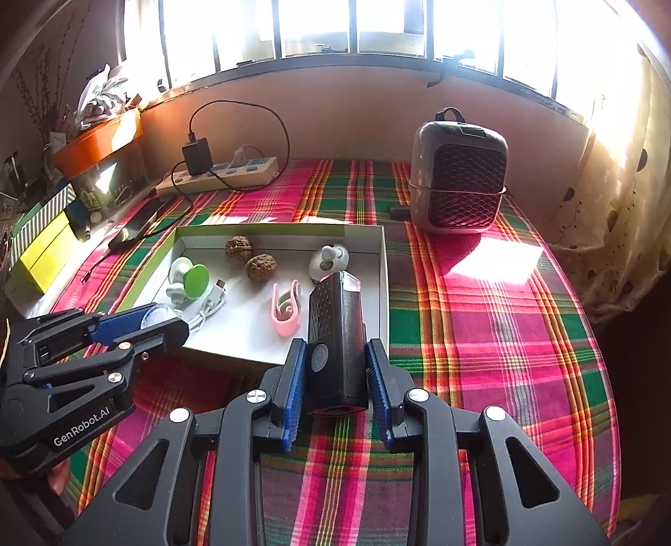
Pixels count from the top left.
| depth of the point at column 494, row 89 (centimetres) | 30.4 |
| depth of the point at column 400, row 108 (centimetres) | 38.2 |
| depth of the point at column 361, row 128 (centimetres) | 42.4 |
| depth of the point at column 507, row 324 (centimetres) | 19.7 |
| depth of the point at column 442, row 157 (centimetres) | 21.8 |
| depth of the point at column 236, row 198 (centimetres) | 37.7 |
